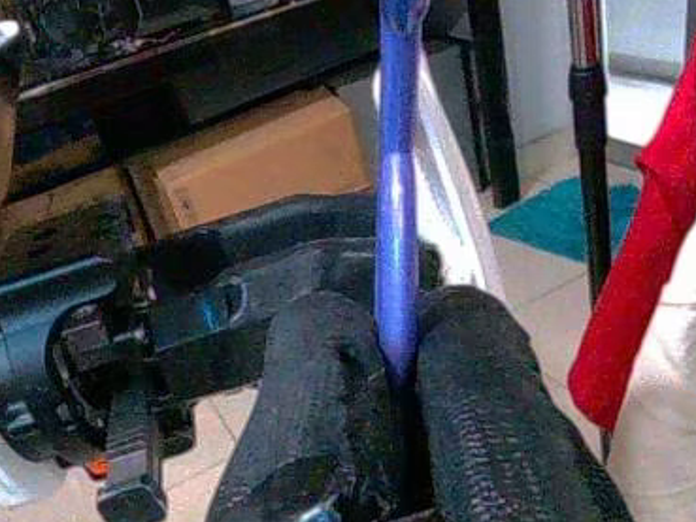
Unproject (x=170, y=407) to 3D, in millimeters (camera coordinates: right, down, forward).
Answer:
(-40, 33, 172)

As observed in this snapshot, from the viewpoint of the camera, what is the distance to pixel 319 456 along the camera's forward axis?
0.206ft

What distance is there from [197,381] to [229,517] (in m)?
0.109

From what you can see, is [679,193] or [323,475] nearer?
[323,475]

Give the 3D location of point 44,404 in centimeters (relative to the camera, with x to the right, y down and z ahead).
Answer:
(-6.5, 3.1, 16.2)

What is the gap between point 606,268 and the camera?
781 mm

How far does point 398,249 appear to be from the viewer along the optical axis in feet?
0.292

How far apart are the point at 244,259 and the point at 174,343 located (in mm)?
29

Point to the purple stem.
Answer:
(408, 83)

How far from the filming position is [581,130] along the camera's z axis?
73.1 centimetres

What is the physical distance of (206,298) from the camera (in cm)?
16.5

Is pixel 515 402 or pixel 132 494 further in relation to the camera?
pixel 132 494

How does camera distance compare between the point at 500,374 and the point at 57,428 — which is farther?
the point at 57,428

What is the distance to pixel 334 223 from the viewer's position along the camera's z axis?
178mm

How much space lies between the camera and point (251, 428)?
71mm

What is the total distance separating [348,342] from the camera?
7.8 centimetres

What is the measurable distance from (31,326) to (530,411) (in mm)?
124
